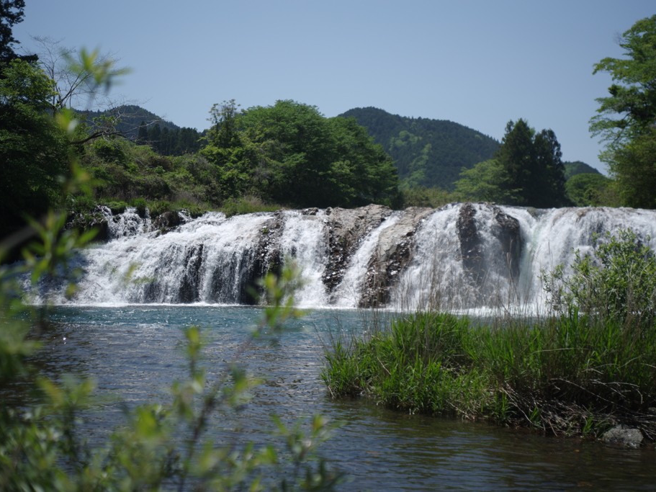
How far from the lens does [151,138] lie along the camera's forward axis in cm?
6212

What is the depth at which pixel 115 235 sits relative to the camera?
22167mm

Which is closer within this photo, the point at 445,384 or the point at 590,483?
the point at 590,483

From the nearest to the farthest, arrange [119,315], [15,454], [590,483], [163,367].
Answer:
[15,454], [590,483], [163,367], [119,315]

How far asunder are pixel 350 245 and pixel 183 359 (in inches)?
499

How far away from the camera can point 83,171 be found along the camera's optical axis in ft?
4.17

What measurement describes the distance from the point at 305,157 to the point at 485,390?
3326cm

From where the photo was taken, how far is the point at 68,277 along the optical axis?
54.7 inches

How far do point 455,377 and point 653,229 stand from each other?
15.2m

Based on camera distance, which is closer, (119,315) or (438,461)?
(438,461)

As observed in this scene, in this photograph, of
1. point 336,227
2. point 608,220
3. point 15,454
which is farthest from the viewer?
point 336,227

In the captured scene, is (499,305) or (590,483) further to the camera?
(499,305)

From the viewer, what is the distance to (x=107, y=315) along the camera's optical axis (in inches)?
555

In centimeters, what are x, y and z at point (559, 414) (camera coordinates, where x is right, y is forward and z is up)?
(229, 482, -166)

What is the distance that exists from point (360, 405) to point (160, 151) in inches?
2364

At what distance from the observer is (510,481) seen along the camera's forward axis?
12.1ft

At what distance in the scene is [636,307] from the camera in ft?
16.5

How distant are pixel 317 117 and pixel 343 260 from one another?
2238 centimetres

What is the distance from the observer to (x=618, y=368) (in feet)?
14.9

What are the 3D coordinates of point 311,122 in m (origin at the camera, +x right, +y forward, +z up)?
(-1.24, 37.65, 9.35)

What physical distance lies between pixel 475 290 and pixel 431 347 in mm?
940

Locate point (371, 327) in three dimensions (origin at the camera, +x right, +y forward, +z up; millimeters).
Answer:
(573, 6427, -1058)

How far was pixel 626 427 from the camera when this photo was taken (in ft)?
15.0
